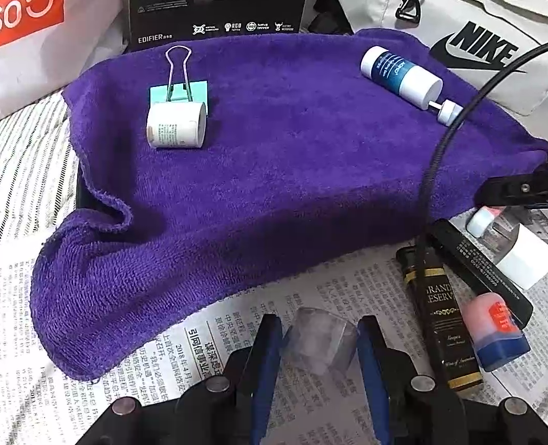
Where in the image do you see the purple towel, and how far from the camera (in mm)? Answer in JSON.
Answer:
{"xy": [272, 176], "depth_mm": 178}

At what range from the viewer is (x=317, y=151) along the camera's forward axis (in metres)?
0.195

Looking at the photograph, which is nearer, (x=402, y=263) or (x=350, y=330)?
(x=350, y=330)

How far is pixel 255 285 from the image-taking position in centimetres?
13.8

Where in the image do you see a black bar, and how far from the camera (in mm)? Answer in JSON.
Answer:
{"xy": [477, 268], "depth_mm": 140}

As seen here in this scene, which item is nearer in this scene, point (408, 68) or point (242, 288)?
point (242, 288)

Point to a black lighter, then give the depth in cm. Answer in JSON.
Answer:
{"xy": [444, 314], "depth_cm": 12.2}

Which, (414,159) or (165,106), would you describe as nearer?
(165,106)

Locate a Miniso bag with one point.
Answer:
[22, 2]

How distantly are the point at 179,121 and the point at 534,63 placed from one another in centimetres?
43.5

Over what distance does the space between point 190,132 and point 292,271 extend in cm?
9.8

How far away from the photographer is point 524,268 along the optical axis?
0.447ft

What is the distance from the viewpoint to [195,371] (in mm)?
112

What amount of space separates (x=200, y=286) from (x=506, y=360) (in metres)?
0.136

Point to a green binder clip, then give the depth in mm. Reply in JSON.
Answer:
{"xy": [179, 89], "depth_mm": 200}

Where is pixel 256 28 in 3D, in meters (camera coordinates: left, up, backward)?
(0.030, 0.239, -0.334)

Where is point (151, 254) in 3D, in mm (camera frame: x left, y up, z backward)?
(42, -10, -102)

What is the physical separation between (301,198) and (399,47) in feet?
0.838

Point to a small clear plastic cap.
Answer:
(321, 338)

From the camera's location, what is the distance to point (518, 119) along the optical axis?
0.320 meters

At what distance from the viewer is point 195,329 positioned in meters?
0.124

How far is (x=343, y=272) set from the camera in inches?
5.75

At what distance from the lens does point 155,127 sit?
16.6 centimetres
